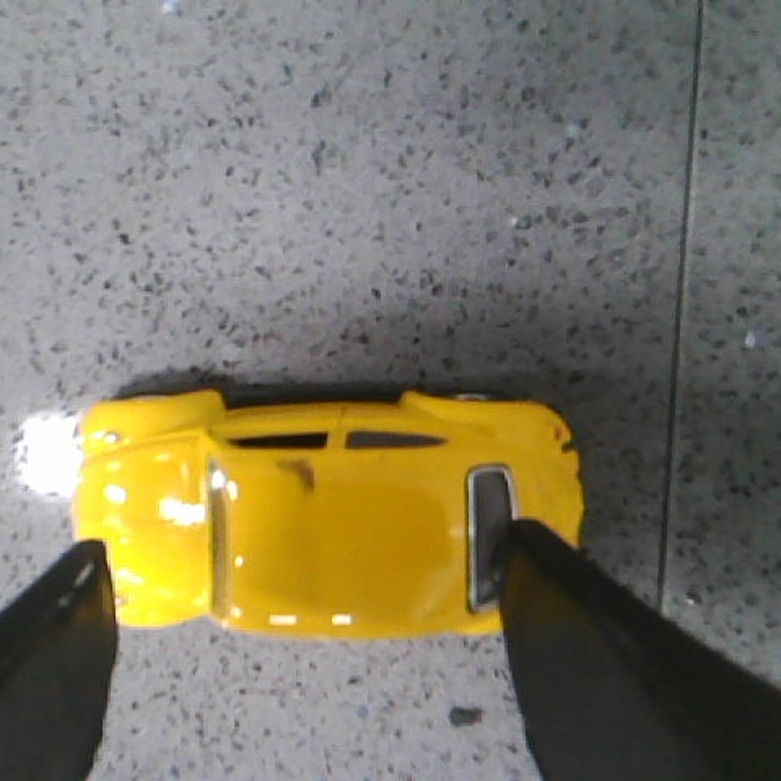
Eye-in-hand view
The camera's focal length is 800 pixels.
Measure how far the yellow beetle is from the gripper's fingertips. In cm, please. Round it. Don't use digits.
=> three centimetres
